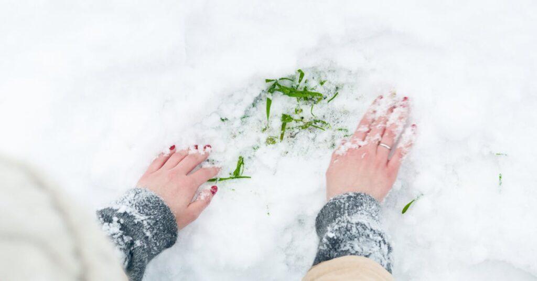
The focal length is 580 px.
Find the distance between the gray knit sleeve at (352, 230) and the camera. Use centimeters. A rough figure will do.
roughly 84 centimetres
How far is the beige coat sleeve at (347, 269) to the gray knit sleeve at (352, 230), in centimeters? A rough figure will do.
roughly 9 centimetres
